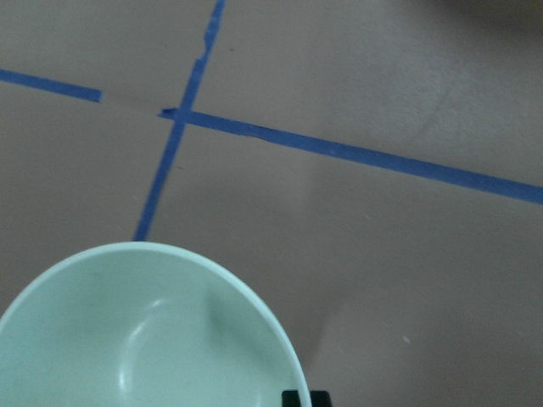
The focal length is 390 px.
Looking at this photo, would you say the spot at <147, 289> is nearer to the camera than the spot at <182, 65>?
Yep
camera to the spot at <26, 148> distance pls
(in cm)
30.6 cm
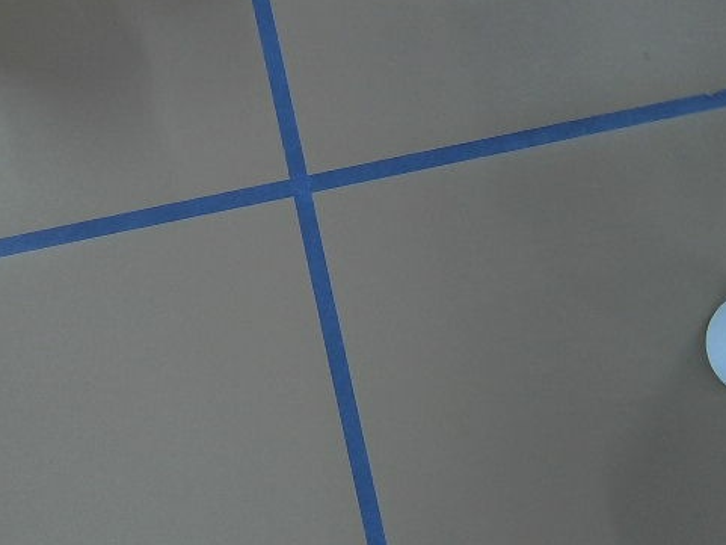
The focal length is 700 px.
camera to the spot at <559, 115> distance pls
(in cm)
39.7 cm
